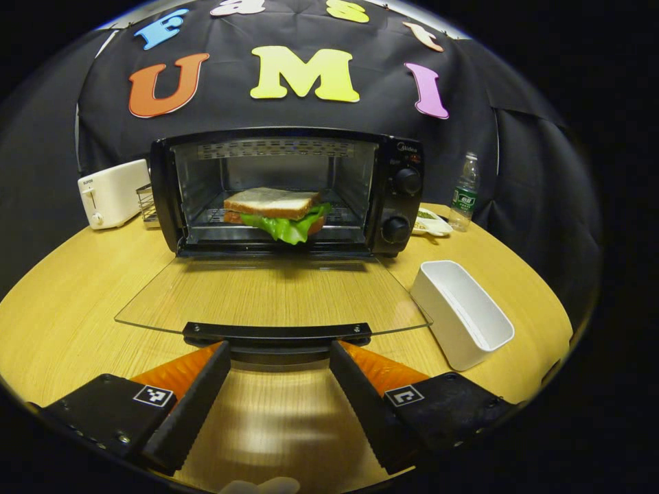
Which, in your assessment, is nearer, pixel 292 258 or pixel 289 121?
pixel 292 258

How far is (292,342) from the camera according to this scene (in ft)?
0.469

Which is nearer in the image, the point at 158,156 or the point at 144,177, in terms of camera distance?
the point at 158,156

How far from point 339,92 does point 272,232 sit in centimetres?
59.2

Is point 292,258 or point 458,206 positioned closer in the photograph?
point 292,258

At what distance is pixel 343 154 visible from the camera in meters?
0.264

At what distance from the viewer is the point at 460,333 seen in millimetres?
162

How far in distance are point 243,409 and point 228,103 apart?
731 millimetres

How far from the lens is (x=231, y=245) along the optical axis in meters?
0.263

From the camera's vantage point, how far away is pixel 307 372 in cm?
15.6

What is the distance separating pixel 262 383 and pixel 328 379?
5.4 centimetres

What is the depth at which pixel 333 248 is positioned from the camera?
0.289 meters

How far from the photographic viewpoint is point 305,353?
14.1cm

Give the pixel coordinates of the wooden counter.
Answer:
[66,309]

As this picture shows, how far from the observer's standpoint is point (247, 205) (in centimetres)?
24.7

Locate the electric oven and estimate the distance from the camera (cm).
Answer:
(285, 192), 29.9 cm

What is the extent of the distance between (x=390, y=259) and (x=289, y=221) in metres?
0.176

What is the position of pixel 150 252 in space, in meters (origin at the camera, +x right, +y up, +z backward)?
(-0.283, -0.009, -0.265)

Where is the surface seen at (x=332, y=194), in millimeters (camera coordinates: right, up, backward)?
(9, 116, -417)
